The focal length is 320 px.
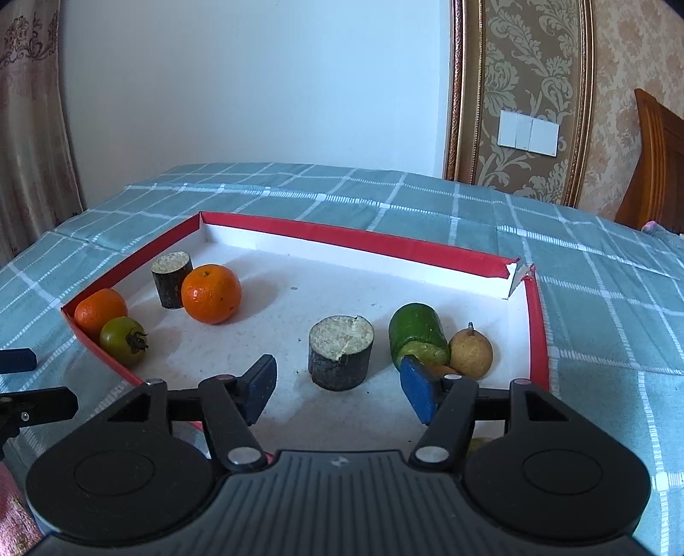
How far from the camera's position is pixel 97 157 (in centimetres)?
80.6

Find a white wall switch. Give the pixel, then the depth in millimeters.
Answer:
(525, 134), 614 millimeters

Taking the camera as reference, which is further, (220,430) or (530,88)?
(530,88)

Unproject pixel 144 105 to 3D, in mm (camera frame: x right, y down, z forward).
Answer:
(-590, -543, 722)

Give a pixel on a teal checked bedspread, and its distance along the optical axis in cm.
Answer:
(599, 299), 23.7 cm

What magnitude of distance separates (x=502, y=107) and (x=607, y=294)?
555 millimetres

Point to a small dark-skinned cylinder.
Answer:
(172, 273)

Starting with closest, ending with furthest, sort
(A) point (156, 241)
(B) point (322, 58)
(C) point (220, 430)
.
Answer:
1. (C) point (220, 430)
2. (A) point (156, 241)
3. (B) point (322, 58)

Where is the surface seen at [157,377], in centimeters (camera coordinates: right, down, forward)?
(-11.6, 5.9, 17.6)

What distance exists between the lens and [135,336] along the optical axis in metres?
0.173

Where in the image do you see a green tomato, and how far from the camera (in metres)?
(123, 339), 0.167 metres

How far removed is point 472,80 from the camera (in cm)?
55.8

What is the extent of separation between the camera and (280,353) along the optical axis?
0.198 m

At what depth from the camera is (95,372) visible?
0.174 meters

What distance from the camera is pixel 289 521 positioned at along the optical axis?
1.56 inches

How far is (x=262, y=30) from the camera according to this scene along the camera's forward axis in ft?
1.988

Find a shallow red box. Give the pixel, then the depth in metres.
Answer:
(351, 239), 0.265 metres

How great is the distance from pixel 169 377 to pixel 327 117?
739mm

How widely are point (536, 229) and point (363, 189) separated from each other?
0.829 ft

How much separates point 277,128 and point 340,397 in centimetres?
77.0

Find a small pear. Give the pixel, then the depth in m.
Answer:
(471, 352), 0.163 m

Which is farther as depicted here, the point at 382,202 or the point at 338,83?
the point at 338,83

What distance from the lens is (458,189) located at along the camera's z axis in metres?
0.470
